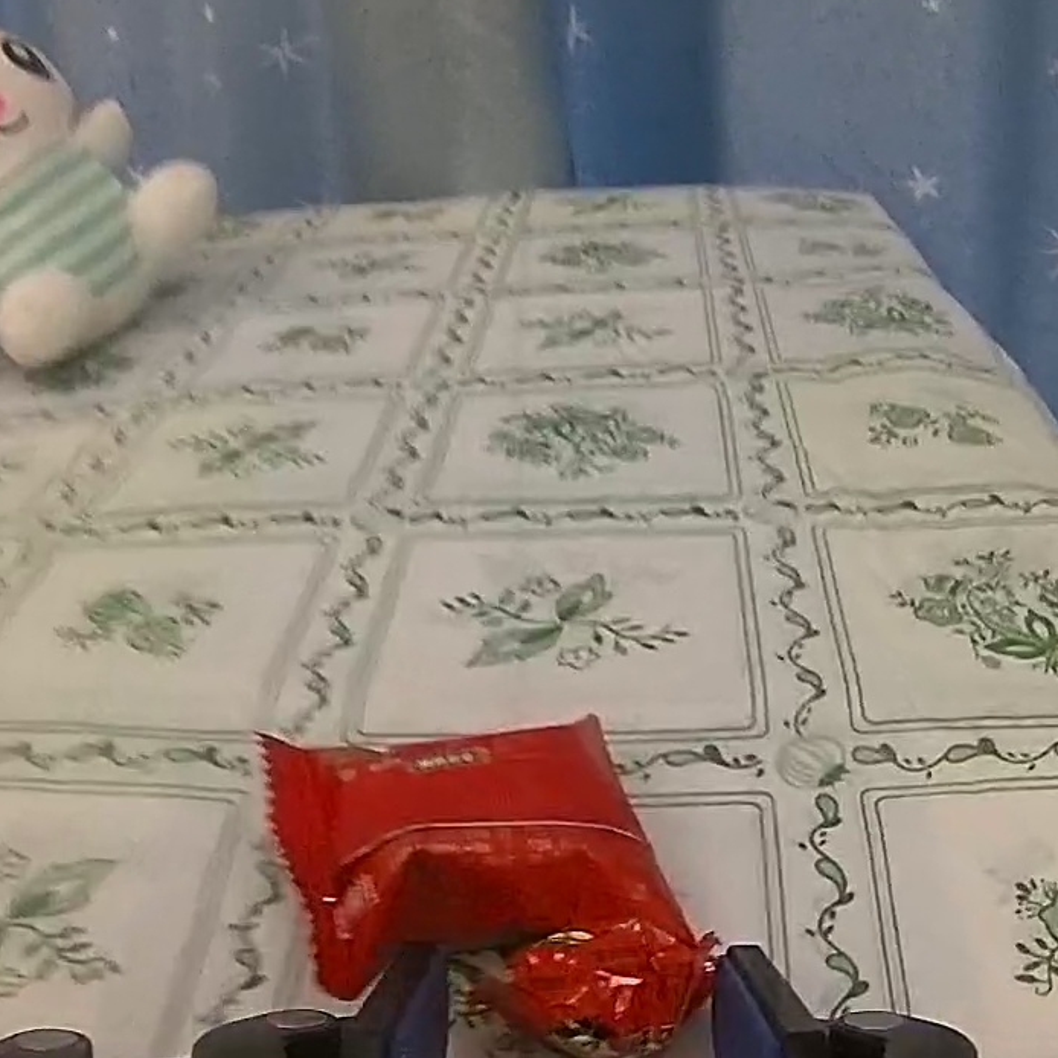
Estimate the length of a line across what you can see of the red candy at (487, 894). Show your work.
True size ≈ 5.6 cm
Edge pixels: (307, 905), (666, 885)
Apparent size = √((666 - 307)² + (905 - 885)²) = 360 px
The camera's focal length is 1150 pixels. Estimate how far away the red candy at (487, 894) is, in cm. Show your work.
Distance = focal length × true size / apparent size = 1150 × 5.6 / 360 = 17.9 cm
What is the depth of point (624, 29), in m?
0.54
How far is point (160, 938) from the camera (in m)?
0.19
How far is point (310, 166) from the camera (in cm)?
64.2
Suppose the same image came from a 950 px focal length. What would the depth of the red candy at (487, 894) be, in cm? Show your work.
Distance = focal length × true size / apparent size = 950 × 5.6 / 360 = 14.8 cm
